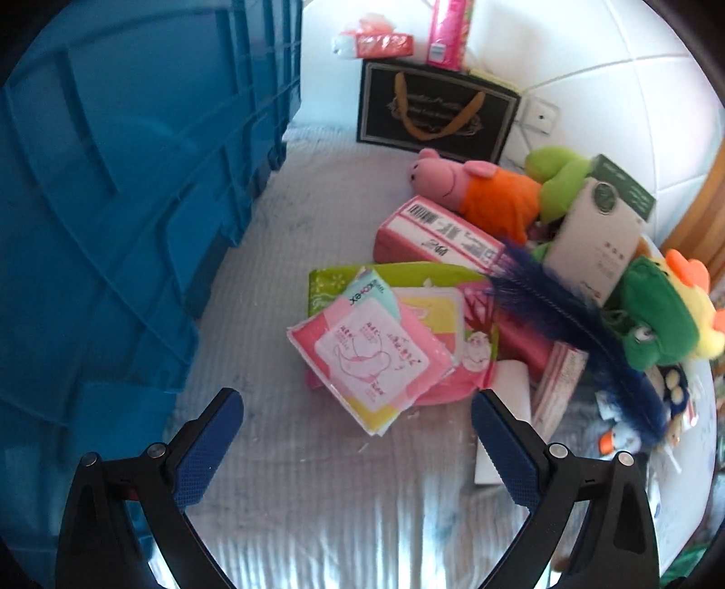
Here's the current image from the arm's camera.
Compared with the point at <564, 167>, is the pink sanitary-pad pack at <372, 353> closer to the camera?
Yep.
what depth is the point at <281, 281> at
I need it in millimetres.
288 mm.
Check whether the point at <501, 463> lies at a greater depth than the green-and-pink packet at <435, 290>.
Nope.
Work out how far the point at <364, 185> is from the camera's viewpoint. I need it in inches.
15.4 in.
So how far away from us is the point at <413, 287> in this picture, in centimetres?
21.8 cm.
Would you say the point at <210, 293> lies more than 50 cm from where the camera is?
Nope.
